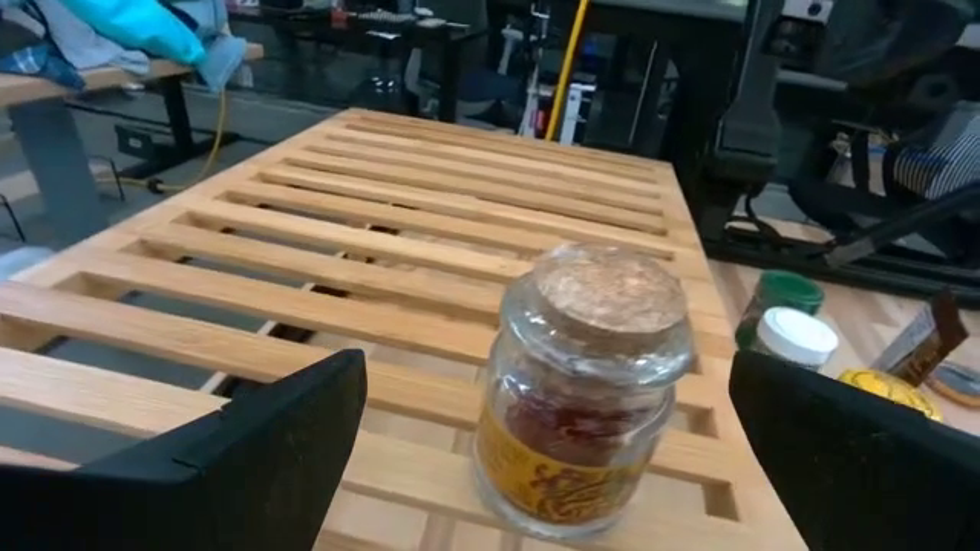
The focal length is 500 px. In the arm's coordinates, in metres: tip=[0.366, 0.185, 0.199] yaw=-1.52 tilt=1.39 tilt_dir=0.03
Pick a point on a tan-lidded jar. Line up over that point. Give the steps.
Tan-lidded jar: pixel (590, 354)
Where the gripper would land: (539, 366)
Offset right in the image: about 0.008 m
Offset up in the image: about -0.009 m, ignoring height (the point only appears above the landing spot because of the viewpoint)
Image right, in the arm's axes = (cos(yaw), sin(yaw)) = (cos(-1.52), sin(-1.52)) = (0.051, -0.999)
Image up, in the arm's axes = (-sin(yaw), cos(yaw)) = (0.999, 0.051)
Move = offset right * image right + offset up * image up = 0.008 * (0.051, -0.999) + (-0.009) * (0.999, 0.051) = (-0.009, -0.008) m
New position = tip + move = (0.366, 0.185) + (-0.009, -0.008) = (0.357, 0.177) m
Length of the move = sqrt((-0.009)^2 + (-0.008)^2) = 0.012 m
Lined up to begin with (within 0.02 m)? 0.012 < 0.02, so yes
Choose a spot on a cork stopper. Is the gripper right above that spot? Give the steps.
Cork stopper: pixel (614, 303)
Where the gripper would land: (539, 366)
Offset right in the image: about 0.011 m
Offset up in the image: about -0.005 m, ignoring height (the point only appears above the landing spot because of the viewpoint)
Image right, in the arm's axes = (cos(yaw), sin(yaw)) = (cos(-1.52), sin(-1.52)) = (0.051, -0.999)
Image up, in the arm's axes = (-sin(yaw), cos(yaw)) = (0.999, 0.051)
Move = offset right * image right + offset up * image up = 0.011 * (0.051, -0.999) + (-0.005) * (0.999, 0.051) = (-0.004, -0.011) m
New position = tip + move = (0.366, 0.185) + (-0.004, -0.011) = (0.362, 0.174) m
Length of the move = sqrt((-0.004)^2 + (-0.011)^2) = 0.012 m
Lined up (within 0.02 m)? 0.012 < 0.02, so yes
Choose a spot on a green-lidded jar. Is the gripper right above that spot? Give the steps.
Green-lidded jar: pixel (784, 290)
Where the gripper would land: (539, 366)
Offset right in the image: about 0.211 m
Offset up in the image: about 0.222 m
Image right, in the arm's axes = (cos(yaw), sin(yaw)) = (cos(-1.52), sin(-1.52)) = (0.051, -0.999)
Image up, in the arm's axes = (-sin(yaw), cos(yaw)) = (0.999, 0.051)
Move = offset right * image right + offset up * image up = 0.211 * (0.051, -0.999) + 0.222 * (0.999, 0.051) = (0.233, -0.199) m
New position = tip + move = (0.366, 0.185) + (0.233, -0.199) = (0.599, -0.014) m
Length of the move = sqrt(0.233^2 + (-0.199)^2) = 0.306 m
Lined up (within 0.02 m)? 0.306 >= 0.02, so no
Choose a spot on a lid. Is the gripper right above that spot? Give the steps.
Lid: pixel (798, 335)
Where the gripper would land: (539, 366)
Offset right in the image: about 0.193 m
Offset up in the image: about 0.167 m
Image right, in the arm's axes = (cos(yaw), sin(yaw)) = (cos(-1.52), sin(-1.52)) = (0.051, -0.999)
Image up, in the arm's axes = (-sin(yaw), cos(yaw)) = (0.999, 0.051)
Move = offset right * image right + offset up * image up = 0.193 * (0.051, -0.999) + 0.167 * (0.999, 0.051) = (0.177, -0.184) m
New position = tip + move = (0.366, 0.185) + (0.177, -0.184) = (0.543, 0.001) m
Length of the move = sqrt(0.177^2 + (-0.184)^2) = 0.255 m
Lined up (within 0.02 m)? 0.255 >= 0.02, so no
